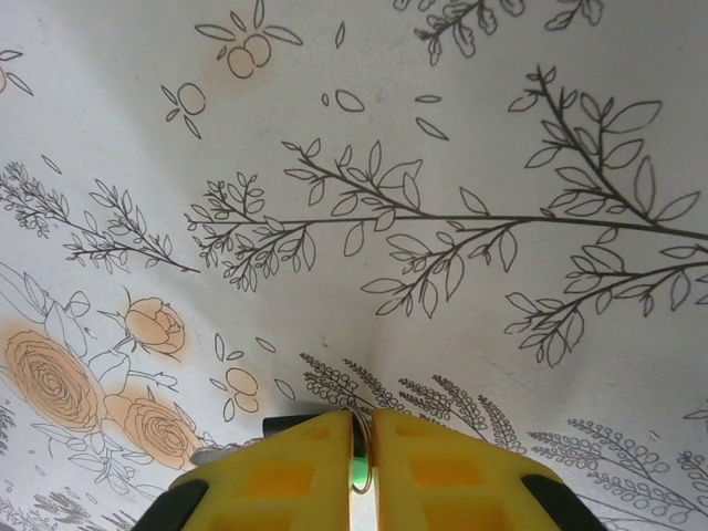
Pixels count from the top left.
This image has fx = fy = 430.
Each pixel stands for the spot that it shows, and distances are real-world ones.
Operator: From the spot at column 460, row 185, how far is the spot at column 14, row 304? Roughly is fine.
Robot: 5 in
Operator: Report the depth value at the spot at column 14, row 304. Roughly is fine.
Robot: 5 in
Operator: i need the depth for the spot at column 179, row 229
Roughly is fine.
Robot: 4 in
